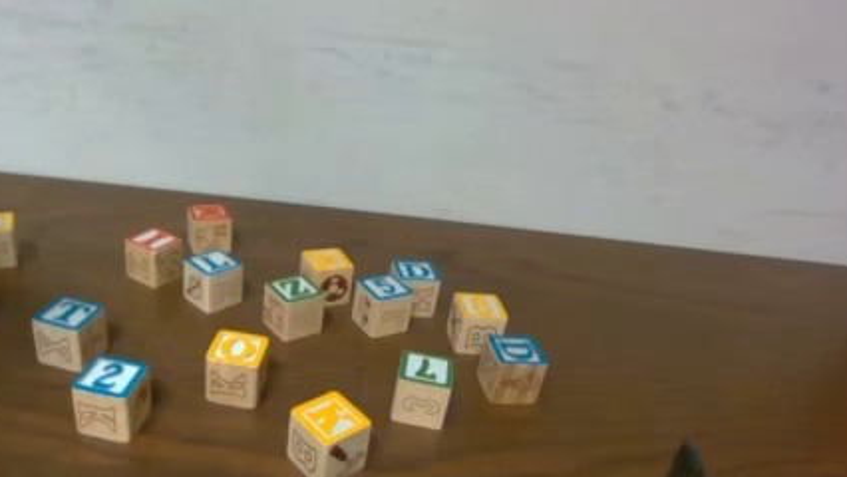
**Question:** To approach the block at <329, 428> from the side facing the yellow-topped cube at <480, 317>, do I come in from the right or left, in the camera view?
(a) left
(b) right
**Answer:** b

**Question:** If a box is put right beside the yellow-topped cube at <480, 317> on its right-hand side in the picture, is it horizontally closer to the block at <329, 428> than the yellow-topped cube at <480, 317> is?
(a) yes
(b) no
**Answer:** b

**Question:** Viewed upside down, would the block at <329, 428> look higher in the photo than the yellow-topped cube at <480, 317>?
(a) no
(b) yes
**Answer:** b

